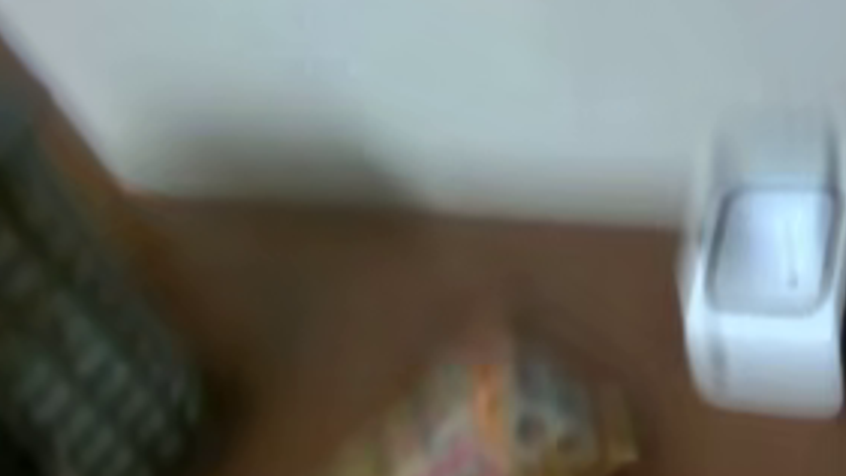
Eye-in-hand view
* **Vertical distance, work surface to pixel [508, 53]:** 12.1 centimeters
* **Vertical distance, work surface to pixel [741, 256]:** 6.1 centimeters
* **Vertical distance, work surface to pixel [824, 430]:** 0.0 centimeters
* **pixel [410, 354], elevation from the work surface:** 0.0 centimeters
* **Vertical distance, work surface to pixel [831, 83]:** 8.7 centimeters
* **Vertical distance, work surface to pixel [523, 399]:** 4.4 centimeters
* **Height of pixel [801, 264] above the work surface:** 6.2 centimeters
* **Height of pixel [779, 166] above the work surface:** 7.3 centimeters
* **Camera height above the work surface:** 45.3 centimeters
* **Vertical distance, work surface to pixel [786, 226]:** 6.3 centimeters
